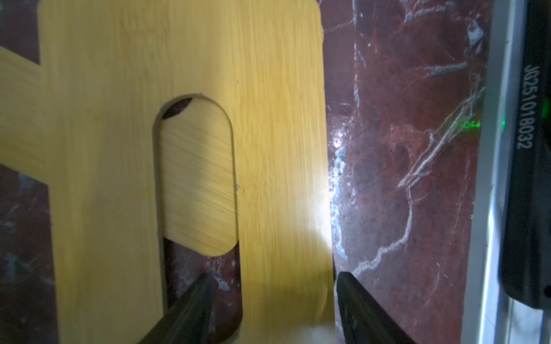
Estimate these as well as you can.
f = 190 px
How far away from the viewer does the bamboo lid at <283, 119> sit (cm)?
9.6 cm

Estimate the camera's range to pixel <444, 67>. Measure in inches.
4.3 in

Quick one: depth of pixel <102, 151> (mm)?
88 mm

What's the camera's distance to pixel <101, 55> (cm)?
8.7 cm

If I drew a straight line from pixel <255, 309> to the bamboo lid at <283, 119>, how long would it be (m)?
0.089 m

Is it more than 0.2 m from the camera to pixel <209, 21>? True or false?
False

